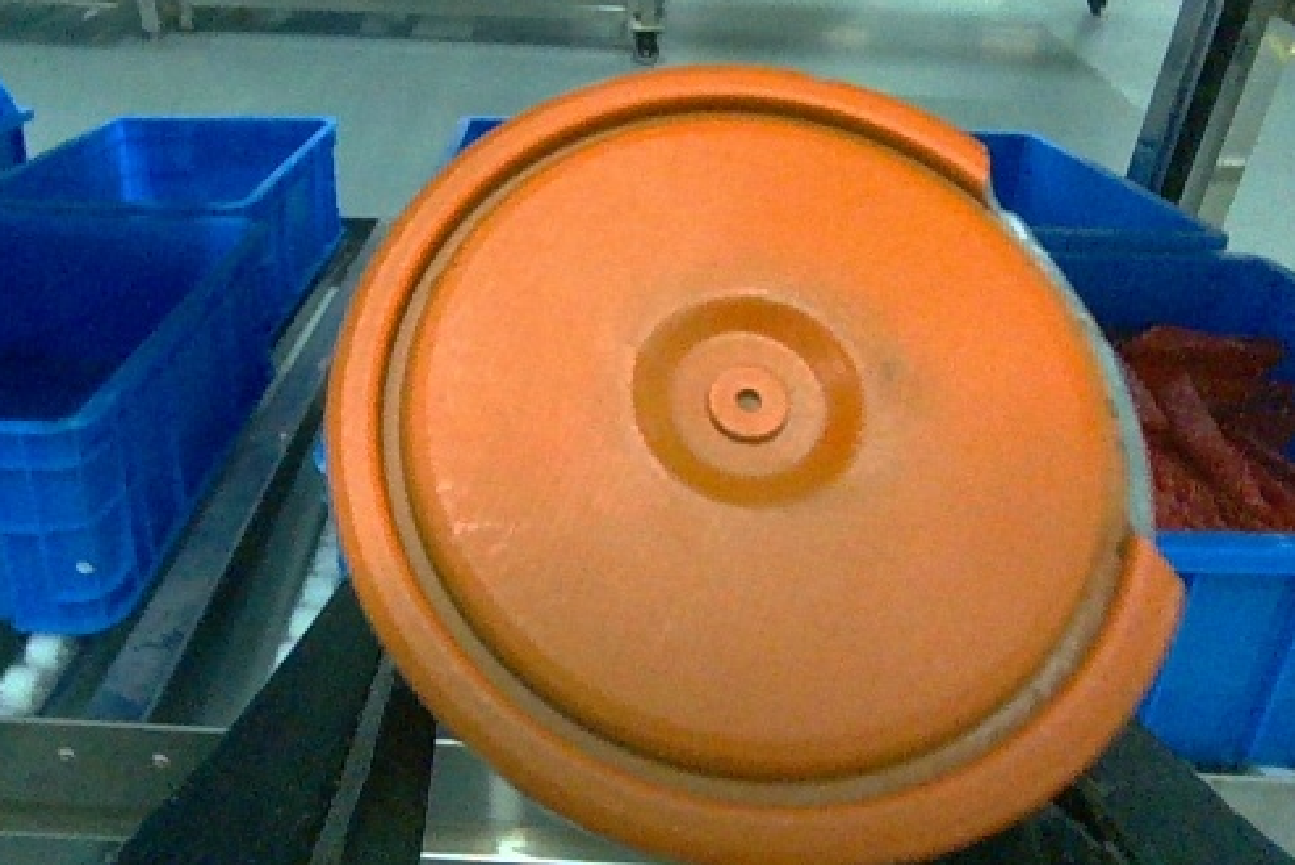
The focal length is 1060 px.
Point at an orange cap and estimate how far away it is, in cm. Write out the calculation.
Pixel: (734, 458)
Endpoints: (522, 117), (946, 847)
Apparent size = sqrt((946 - 522)^2 + (847 - 117)^2) = 844 px
Actual size ≈ 5.1 cm
Distance = focal length * actual size / apparent size = 1060 * 5.1 / 844 = 6.4 cm
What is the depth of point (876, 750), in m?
0.063
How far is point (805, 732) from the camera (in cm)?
6.3
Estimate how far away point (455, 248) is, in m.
0.068
